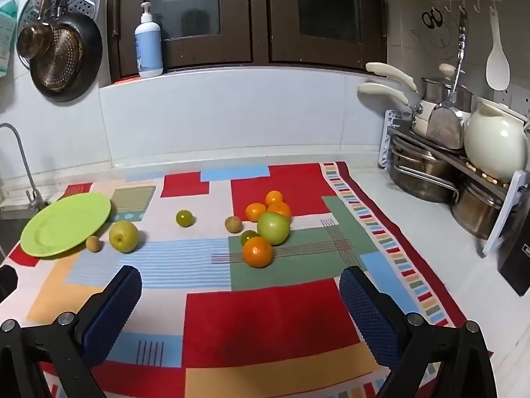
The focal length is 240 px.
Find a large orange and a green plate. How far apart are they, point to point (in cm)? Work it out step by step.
Large orange: at (257, 251), depth ≈ 30.5 cm
Green plate: at (66, 223), depth ≈ 40.4 cm
Offset in the image plane ≈ 38.5 cm
Depth offset = 40.4 − 30.5 = 9.9 cm
Distance = √(offset in the image plane² + depth offset²) = √(38.5² + 9.9²) = 39.8 cm
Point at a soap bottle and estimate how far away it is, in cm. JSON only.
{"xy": [149, 32], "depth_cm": 41.8}
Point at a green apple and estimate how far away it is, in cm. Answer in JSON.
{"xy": [123, 232], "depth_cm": 32.8}
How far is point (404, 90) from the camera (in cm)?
50.6
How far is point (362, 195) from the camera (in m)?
0.470
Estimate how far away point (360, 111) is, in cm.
54.3
